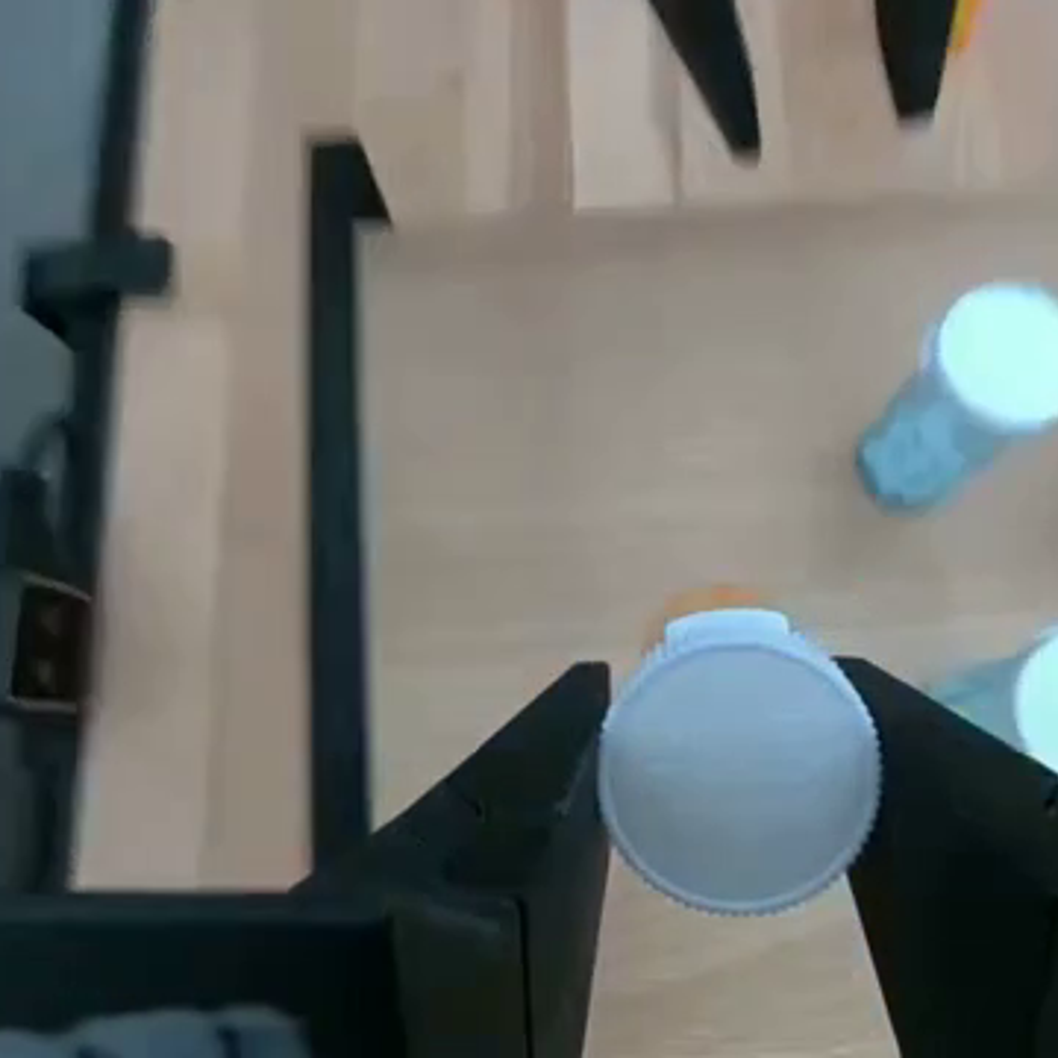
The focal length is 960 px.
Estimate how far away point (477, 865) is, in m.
0.061
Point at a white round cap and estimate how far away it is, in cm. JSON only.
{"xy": [739, 750], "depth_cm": 8.1}
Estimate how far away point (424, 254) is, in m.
0.228
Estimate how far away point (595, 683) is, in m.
0.097
